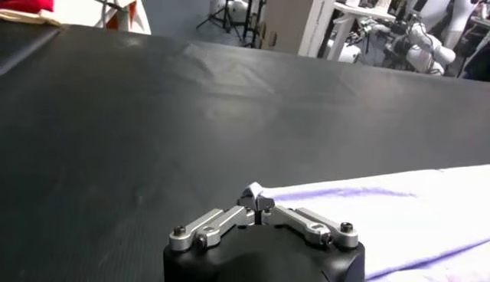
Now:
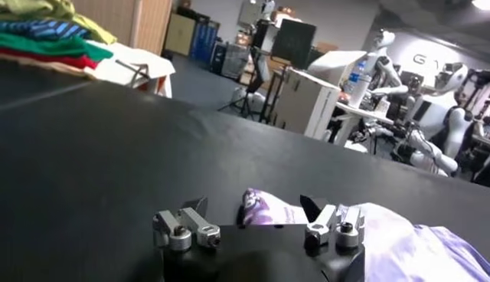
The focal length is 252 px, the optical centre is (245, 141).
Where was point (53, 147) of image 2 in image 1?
[54, 135]
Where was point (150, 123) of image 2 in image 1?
[147, 76]
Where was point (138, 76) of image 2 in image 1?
[108, 8]
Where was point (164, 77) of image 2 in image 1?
[134, 2]
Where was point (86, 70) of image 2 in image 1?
[43, 14]
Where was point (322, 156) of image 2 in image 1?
[337, 80]
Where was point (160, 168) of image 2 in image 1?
[180, 136]
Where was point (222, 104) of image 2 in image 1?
[200, 19]
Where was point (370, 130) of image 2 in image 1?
[365, 29]
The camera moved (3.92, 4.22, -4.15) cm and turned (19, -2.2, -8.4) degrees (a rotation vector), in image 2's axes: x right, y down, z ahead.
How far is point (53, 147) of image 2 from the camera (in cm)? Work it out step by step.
Same point in image 1: (54, 135)
Lens distortion: small
Corrected for the turn = (54, 135) rotated by (-19, 2.2, 8.4) degrees = (60, 192)
Disparity in y = 192 - 147 = 45 px
Pixels from centre = 192 - 141 = 51 px
Depth = (focal length × move down - pixels from centre × move ahead) / disparity = (252 × 4.22 - 51 × (-4.15)) / 45 = (1063.44 - (-211.65)) / 45 = 1275.09 / 45 = 28.3 cm
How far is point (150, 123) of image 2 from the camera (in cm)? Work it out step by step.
Same point in image 1: (147, 76)
Lens distortion: small
Corrected for the turn = (147, 76) rotated by (-19, 2.2, 8.4) degrees = (165, 149)
Disparity in y = 149 - 123 = 26 px
Pixels from centre = 149 - 141 = 8 px
Depth = (focal length × move down - pixels from centre × move ahead) / disparity = (252 × 4.22 - 8 × (-4.15)) / 26 = (1063.44 - (-33.2)) / 26 = 1096.64 / 26 = 42.2 cm
